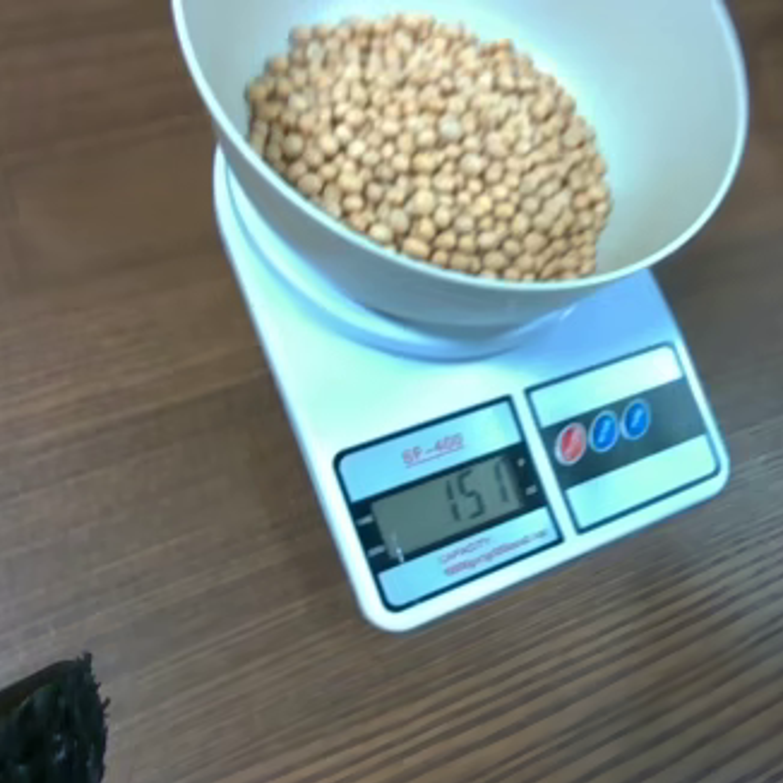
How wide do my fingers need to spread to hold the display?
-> 21 millimeters
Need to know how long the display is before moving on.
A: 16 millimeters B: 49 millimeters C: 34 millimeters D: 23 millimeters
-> B
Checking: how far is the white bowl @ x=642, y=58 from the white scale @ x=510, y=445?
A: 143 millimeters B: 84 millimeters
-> A
